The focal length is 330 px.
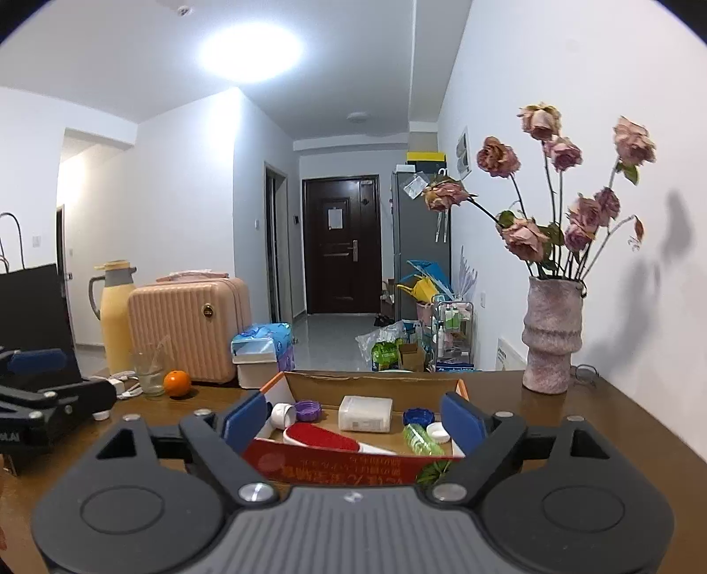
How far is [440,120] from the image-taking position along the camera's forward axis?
9.917 ft

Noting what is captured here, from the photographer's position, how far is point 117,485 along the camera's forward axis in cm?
4.7

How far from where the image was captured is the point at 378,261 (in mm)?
4902

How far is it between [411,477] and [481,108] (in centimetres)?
196.8

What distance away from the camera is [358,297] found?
16.614 feet

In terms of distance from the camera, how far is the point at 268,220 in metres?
3.808

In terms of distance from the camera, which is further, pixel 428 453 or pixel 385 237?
pixel 385 237

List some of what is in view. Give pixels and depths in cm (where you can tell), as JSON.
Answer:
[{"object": "green bottle", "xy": [421, 439], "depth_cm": 44.0}, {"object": "clear rectangular case", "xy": [366, 413]}, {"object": "red-faced brush", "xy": [320, 436], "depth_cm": 45.5}, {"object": "white roll", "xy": [283, 415], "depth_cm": 50.6}, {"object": "wooden table", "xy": [619, 424], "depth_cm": 43.4}, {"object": "pink vase", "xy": [552, 335], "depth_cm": 56.2}]

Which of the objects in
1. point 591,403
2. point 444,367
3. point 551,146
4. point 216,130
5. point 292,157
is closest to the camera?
point 551,146

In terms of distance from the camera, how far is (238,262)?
114.93 inches

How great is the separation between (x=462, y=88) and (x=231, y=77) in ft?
6.624

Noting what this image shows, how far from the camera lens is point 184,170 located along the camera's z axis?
8.812 feet

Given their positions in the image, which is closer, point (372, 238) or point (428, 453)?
point (428, 453)

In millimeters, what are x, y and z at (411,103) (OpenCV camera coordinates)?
(586, -2236, 2849)

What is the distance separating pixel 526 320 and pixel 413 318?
2.662 meters

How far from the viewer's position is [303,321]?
481.8 centimetres

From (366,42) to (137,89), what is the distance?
2118mm

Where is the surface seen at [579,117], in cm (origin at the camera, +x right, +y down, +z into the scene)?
(61.9, -55.7, 61.9)
